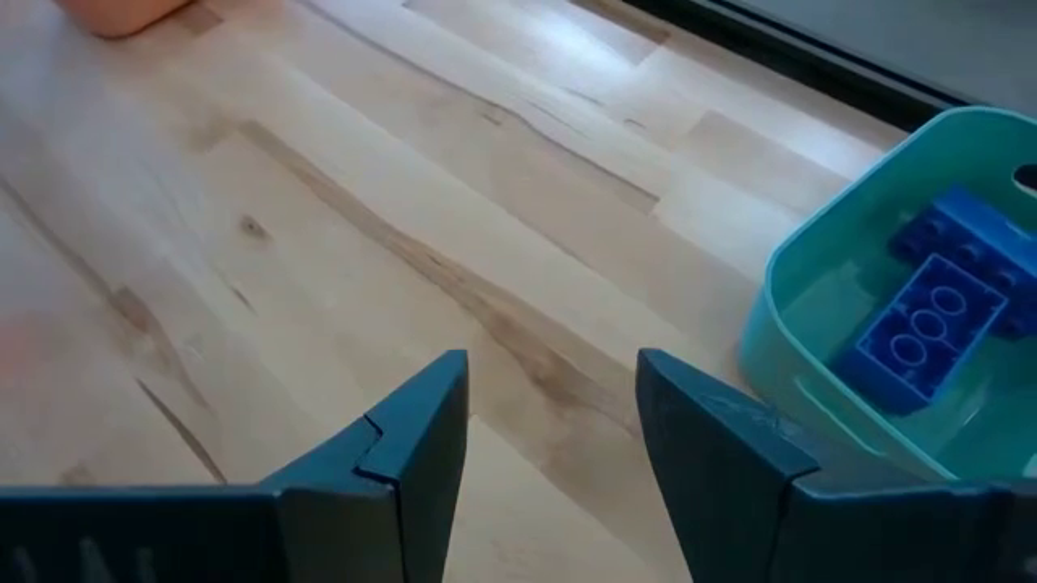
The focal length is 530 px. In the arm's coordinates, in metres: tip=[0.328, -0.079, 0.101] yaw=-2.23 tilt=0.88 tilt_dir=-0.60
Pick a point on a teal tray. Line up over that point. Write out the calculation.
Teal tray: pixel (966, 438)
Spot straight below the gripper: (565, 477)
Offset right in the image ≈ 0.158 m
Offset up in the image ≈ 0.013 m
Image right, in the arm's axes = (cos(yaw), sin(yaw)) = (cos(-2.23), sin(-2.23)) = (-0.612, -0.790)
Image up, in the arm's axes = (-sin(yaw), cos(yaw)) = (0.790, -0.612)
Move = offset right * image right + offset up * image up = 0.158 * (-0.612, -0.790) + 0.013 * (0.790, -0.612) = (-0.086, -0.133) m
Goal = tip + move = (0.328, -0.079) + (-0.086, -0.133) = (0.242, -0.212) m
Distance to move = sqrt((-0.086)^2 + (-0.133)^2) = 0.158 m
Lined up before moving (within 0.02 m)? 0.158 >= 0.02, so no
